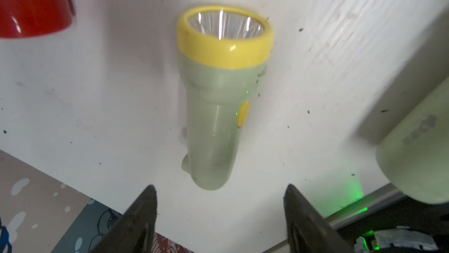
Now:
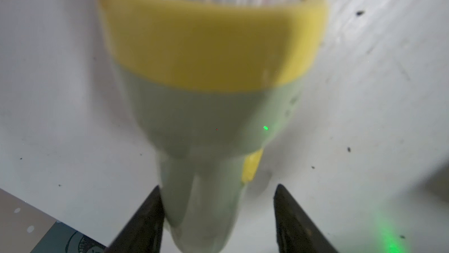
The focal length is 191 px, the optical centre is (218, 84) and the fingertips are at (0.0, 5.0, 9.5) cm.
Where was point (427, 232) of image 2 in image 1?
[365, 168]
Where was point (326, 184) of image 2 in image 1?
[298, 138]
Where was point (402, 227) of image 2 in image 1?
[351, 167]
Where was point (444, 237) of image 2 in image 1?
[374, 171]
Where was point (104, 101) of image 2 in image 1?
[148, 89]
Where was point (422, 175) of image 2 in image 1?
[353, 125]
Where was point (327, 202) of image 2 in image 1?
[301, 153]
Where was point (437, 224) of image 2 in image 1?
[370, 161]
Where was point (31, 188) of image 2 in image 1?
[74, 169]
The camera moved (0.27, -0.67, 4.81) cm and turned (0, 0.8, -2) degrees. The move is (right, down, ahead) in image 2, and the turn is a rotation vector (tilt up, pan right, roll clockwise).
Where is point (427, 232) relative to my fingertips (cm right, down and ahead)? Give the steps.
Match in image 1: (365, 168)
Lens distortion: small
With the camera's turn undone = (365, 168) rotated by (0, -0.8, 2) degrees = (358, 172)
Parallax in x = 358 - 427 = -69 px
Pixels from centre = 358 - 218 = 140 px
Depth = (focal length * move right - pixels from centre * move ahead) / parallax = (191 * 0.27 - 140 * 4.81) / (-69) = (51.57 - 673.4) / (-69) = -621.83 / (-69) = 9.0 cm
Right of the camera: about 9.9 cm
Down from the camera: about 6.5 cm
From the fingertips = (right, down, depth) - fingertips = (9.9, 6.5, 9.0) - (0.0, 5.0, 9.5) = (9.9, 1.5, -0.5) cm
Between the fingers? no
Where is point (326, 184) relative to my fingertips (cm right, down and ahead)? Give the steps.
Match in image 1: (298, 138)
Lens distortion: small
With the camera's turn undone = (298, 138) rotated by (0, -0.8, 2) degrees = (293, 140)
Parallax in y = 140 - 184 = -44 px
Pixels from centre = 140 - 84 = 56 px
Depth = (focal length * move down - pixels from centre * move ahead) / parallax = (191 * (-0.67) - 56 * 4.81) / (-44) = (-127.97 - 269.36) / (-44) = -397.33 / (-44) = 9.0 cm
Right of the camera: about 5.1 cm
Down from the camera: about 4.4 cm
From the fingertips = (right, down, depth) - fingertips = (5.1, 4.4, 9.0) - (0.0, 5.0, 9.5) = (5.1, -0.6, -0.5) cm
Between the fingers? no
